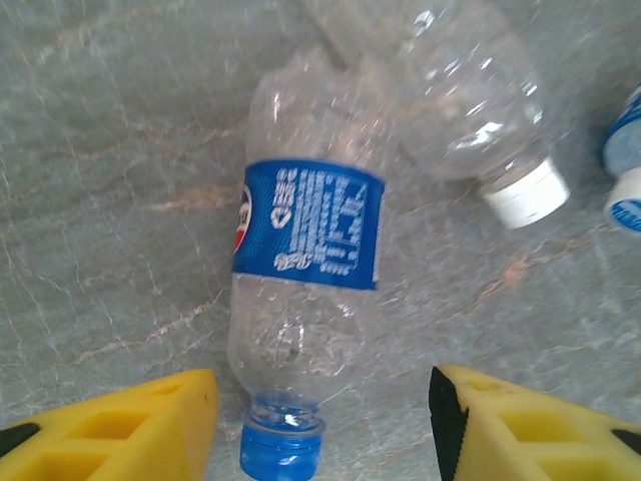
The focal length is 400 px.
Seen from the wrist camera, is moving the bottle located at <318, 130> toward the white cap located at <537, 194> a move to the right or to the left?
Right.

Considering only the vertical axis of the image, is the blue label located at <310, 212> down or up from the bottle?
Down.

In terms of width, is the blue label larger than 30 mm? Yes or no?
Yes.

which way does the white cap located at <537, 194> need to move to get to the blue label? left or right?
Left.

